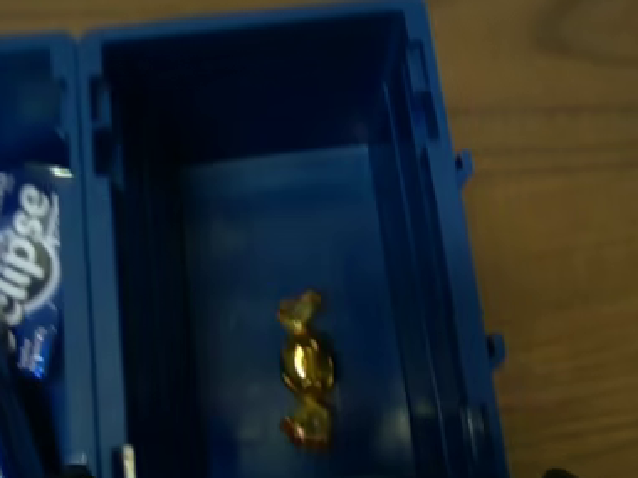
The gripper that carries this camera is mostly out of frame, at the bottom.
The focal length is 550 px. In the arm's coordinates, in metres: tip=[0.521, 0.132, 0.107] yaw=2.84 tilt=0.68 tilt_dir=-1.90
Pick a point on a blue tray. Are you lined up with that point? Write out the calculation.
Blue tray: at (244, 128)
Where the gripper would land if it went straight down: (315, 436)
Offset right in the picture ≈ -0.030 m
Offset up in the picture ≈ 0.113 m
Picture right, in the arm's axes = (cos(yaw), sin(yaw)) = (cos(2.84), sin(2.84)) = (-0.955, 0.297)
Picture up, in the arm's axes = (-sin(yaw), cos(yaw)) = (-0.297, -0.955)
Move = offset right × picture right + offset up × picture up = -0.030 × (-0.955, 0.297) + 0.113 × (-0.297, -0.955) = (-0.005, -0.117) m
Target = tip + move = (0.521, 0.132) + (-0.005, -0.117) = (0.516, 0.015) m
Length of the move = √((-0.005)² + (-0.117)²) = 0.117 m
Lined up (within 0.02 m)? 0.117 ≥ 0.02, so no
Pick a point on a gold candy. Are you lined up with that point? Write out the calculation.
Gold candy: at (308, 361)
Where the gripper would land if it went straight down: (315, 436)
Offset right in the picture ≈ -0.004 m
Offset up in the picture ≈ 0.027 m
Picture right, in the arm's axes = (cos(yaw), sin(yaw)) = (cos(2.84), sin(2.84)) = (-0.955, 0.297)
Picture up, in the arm's axes = (-sin(yaw), cos(yaw)) = (-0.297, -0.955)
Move = offset right × picture right + offset up × picture up = -0.004 × (-0.955, 0.297) + 0.027 × (-0.297, -0.955) = (-0.004, -0.027) m
Target = tip + move = (0.521, 0.132) + (-0.004, -0.027) = (0.517, 0.105) m
Length of the move = √((-0.004)² + (-0.027)²) = 0.027 m
Lined up (within 0.02 m)? 0.027 ≥ 0.02, so no
